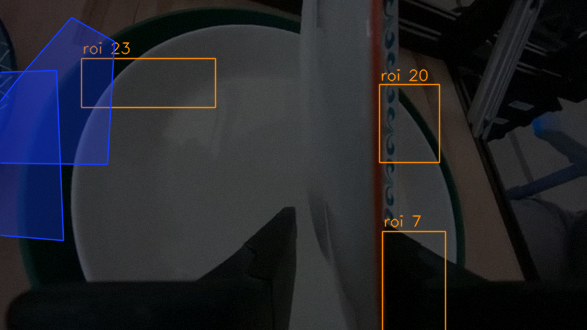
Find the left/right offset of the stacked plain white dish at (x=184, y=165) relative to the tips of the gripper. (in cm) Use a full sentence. I need to move sideways to line up with the stacked plain white dish at (x=184, y=165), and the move is 7.1 centimetres to the left.
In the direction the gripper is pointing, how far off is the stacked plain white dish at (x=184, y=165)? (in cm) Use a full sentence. Along the tool axis, the stacked plain white dish at (x=184, y=165) sits beyond the tool tip by 5.6 centimetres.
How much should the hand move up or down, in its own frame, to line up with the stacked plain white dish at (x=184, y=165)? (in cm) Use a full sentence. In gripper coordinates, the vertical delta from the gripper's pointing axis to the stacked plain white dish at (x=184, y=165) is 0.1 centimetres up.
